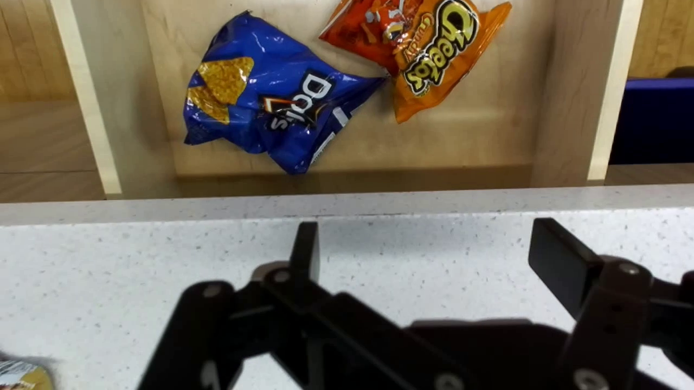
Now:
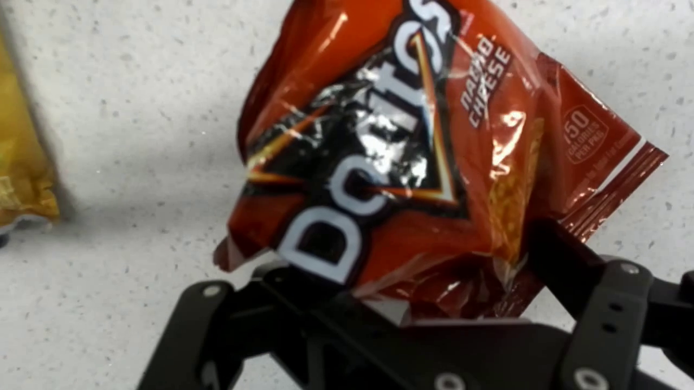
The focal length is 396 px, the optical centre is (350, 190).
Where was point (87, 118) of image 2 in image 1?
out of view
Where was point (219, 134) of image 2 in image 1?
out of view
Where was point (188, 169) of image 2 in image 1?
out of view
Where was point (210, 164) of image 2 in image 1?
out of view
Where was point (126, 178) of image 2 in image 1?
out of view
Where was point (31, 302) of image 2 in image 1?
out of view
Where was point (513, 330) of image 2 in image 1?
on the gripper
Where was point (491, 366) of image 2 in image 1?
on the gripper
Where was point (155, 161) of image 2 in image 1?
out of view
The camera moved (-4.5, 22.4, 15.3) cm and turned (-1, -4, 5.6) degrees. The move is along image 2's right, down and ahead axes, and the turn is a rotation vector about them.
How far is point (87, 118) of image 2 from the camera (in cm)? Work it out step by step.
Same point in image 1: out of view, so can't triangulate
Depth by eye ≈ 16.1 cm
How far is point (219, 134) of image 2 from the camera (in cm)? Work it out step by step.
Same point in image 1: out of view, so can't triangulate
Depth by eye ≈ 16.1 cm
